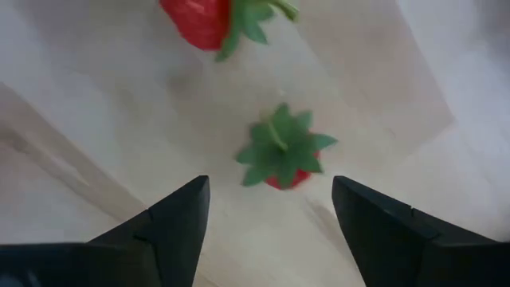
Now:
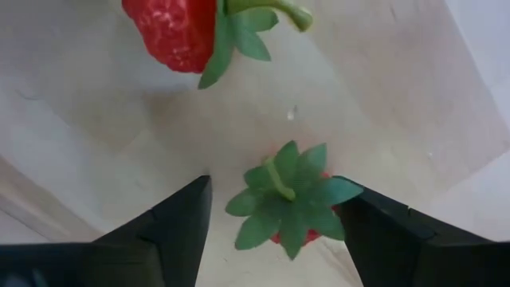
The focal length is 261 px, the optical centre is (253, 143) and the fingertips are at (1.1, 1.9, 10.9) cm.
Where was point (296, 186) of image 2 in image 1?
[288, 141]
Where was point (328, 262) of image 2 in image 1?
[309, 217]
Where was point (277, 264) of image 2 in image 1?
[269, 210]
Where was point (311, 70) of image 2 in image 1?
[299, 54]
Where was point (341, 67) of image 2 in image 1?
[322, 53]
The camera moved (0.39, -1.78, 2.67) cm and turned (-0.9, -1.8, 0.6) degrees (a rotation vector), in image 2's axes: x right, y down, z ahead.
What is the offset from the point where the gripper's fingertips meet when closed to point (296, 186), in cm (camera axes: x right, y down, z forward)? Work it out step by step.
Same point in image 1: (288, 141)
Lens distortion: small
Without the rotation = (288, 141) rotated by (0.9, 1.8, -0.6) degrees = (296, 136)
Parallax in y = 136 - 186 = -50 px
Pixels from centre = 136 - 143 = -7 px
Depth = (focal length × move down - pixels from centre × move ahead) / parallax = (261 × (-1.78) - (-7) × 2.67) / (-50) = (-464.58 - (-18.69)) / (-50) = -445.89 / (-50) = 8.9 cm
Right of the camera = (x - centre x) × depth / focal length = (296 - 253) × 8.9 / 261 = 1.5 cm
Down from the camera = (y - centre y) × depth / focal length = (186 - 143) × 8.9 / 261 = 1.5 cm
From the fingertips = (right, down, depth) - fingertips = (1.5, 1.5, 8.9) - (1.1, 1.9, 10.9) = (0.4, -0.4, -2.0) cm
Between the fingers? maybe
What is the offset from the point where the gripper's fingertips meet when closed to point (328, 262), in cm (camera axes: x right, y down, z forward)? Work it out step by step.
Same point in image 1: (309, 217)
Lens distortion: small
Without the rotation = (309, 217) rotated by (0.9, 1.8, -0.6) degrees = (318, 212)
Parallax in y = 212 - 262 = -50 px
Pixels from centre = 212 - 143 = 69 px
Depth = (focal length × move down - pixels from centre × move ahead) / parallax = (261 × (-1.78) - 69 × 2.67) / (-50) = (-464.58 - 184.23) / (-50) = -648.81 / (-50) = 13.0 cm
Right of the camera = (x - centre x) × depth / focal length = (328 - 253) × 13.0 / 261 = 3.7 cm
Down from the camera = (y - centre y) × depth / focal length = (262 - 143) × 13.0 / 261 = 5.9 cm
From the fingertips = (right, down, depth) - fingertips = (3.7, 5.9, 13.0) - (1.1, 1.9, 10.9) = (2.6, 4.0, 2.1) cm
Between the fingers? no
